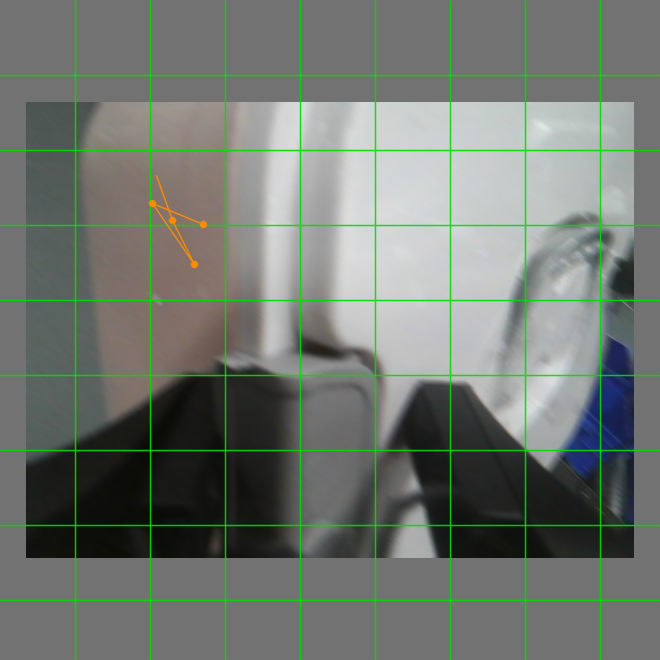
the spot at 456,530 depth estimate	7.5 cm
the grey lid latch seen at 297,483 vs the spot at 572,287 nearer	The grey lid latch seen at 297,483
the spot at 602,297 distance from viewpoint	23.3 cm
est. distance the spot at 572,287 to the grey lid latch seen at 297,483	14.0 cm
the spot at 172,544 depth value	7.3 cm
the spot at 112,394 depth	15.0 cm
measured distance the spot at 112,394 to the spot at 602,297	22.2 cm
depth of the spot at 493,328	14.8 cm
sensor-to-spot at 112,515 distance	6.7 cm
